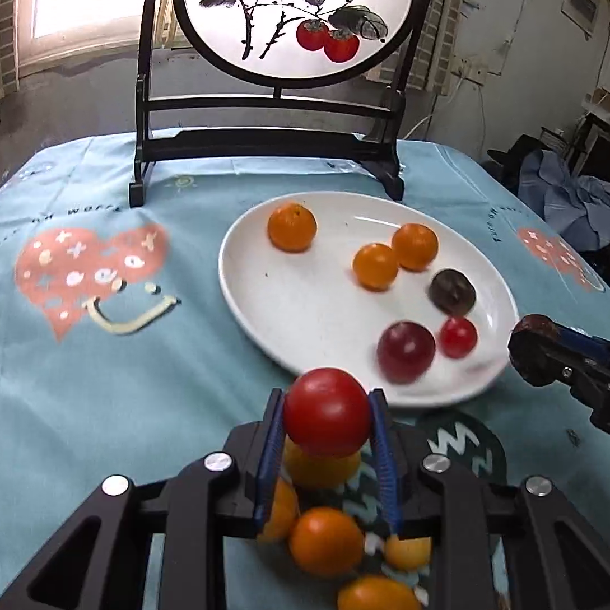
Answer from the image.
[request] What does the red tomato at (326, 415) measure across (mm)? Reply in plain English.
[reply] The estimated width of the red tomato at (326, 415) is 27 millimetres.
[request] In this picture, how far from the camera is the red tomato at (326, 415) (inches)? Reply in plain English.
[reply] Measured from the camera, the red tomato at (326, 415) is 3.9 inches away.
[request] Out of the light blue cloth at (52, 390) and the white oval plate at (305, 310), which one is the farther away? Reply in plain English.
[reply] Comparing how far the light blue cloth at (52, 390) and the white oval plate at (305, 310) are from the camera, the farther is the white oval plate.
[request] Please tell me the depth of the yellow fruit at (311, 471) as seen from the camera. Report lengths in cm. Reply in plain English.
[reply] The distance from the camera to the yellow fruit at (311, 471) is 15.9 centimetres.
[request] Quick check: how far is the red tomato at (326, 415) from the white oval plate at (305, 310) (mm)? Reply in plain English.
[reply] From the red tomato at (326, 415) to the white oval plate at (305, 310) it is 167 millimetres.
